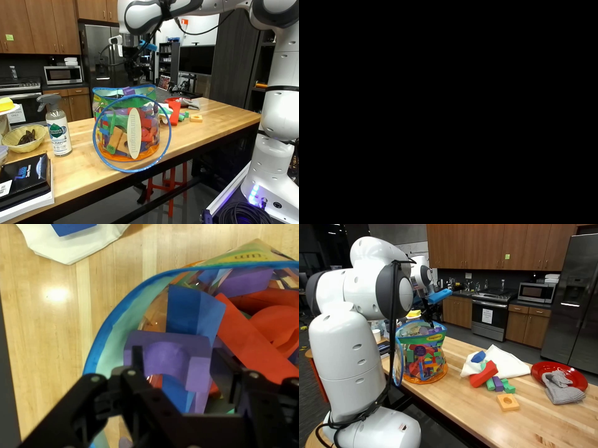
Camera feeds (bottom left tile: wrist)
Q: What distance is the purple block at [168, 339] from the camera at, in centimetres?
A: 21.2 cm
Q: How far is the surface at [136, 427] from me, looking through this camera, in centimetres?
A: 10.3 cm
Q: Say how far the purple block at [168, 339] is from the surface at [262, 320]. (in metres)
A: 0.153 m
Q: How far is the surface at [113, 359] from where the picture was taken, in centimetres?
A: 22.5 cm
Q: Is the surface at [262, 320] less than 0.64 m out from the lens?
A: yes
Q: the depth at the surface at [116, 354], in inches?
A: 8.9 in
